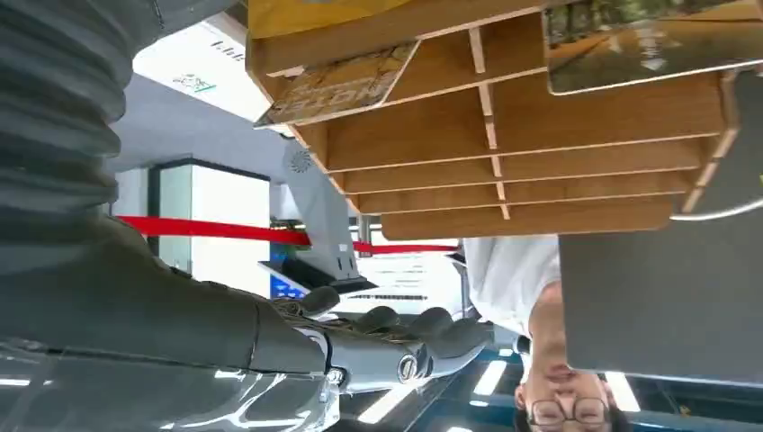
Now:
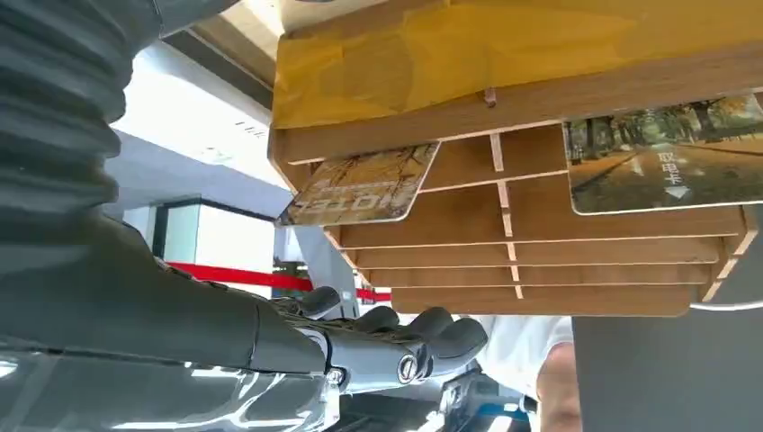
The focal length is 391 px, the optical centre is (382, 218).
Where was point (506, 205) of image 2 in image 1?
[489, 113]
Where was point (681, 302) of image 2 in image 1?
[662, 214]
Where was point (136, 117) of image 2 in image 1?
hidden
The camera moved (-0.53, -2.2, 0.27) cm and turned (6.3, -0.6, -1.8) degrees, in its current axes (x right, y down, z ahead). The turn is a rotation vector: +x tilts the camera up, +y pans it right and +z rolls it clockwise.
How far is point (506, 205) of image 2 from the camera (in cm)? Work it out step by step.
In image 1: (489, 113)
Lens distortion: small
With the camera's turn undone = (489, 113) rotated by (-6.3, 0.6, 1.8) degrees = (493, 161)
Shift in y = 161 − 205 = -44 px
Pixels from centre = 161 − 218 = -57 px
Depth = (focal length × move down − pixels from centre × move ahead) / shift = (391 × (-2.2) − (-57) × 0.27) / (-44) = (-860.2 − (-15.39)) / (-44) = -844.81 / (-44) = 19.2 cm
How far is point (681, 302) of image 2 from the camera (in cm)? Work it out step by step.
In image 1: (662, 214)
Lens distortion: small
With the camera's turn undone = (662, 214) rotated by (-6.3, 0.6, 1.8) degrees = (669, 266)
Shift in y = 266 − 302 = -36 px
Pixels from centre = 266 − 218 = 48 px
Depth = (focal length × move down − pixels from centre × move ahead) / shift = (391 × (-2.2) − 48 × 0.27) / (-36) = (-860.2 − 12.96) / (-36) = -873.16 / (-36) = 24.3 cm
